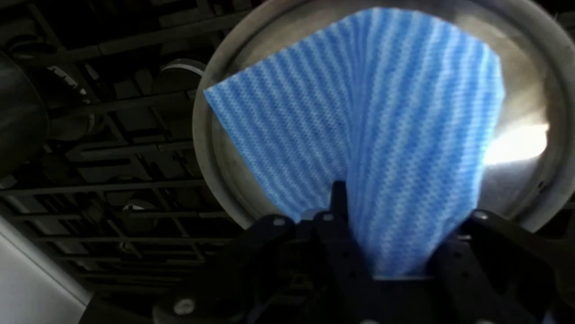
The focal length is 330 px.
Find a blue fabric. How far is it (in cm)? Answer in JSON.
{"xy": [381, 131], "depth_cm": 12.0}
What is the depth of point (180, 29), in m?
0.248
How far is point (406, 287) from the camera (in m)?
0.092
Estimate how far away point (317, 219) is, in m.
0.126
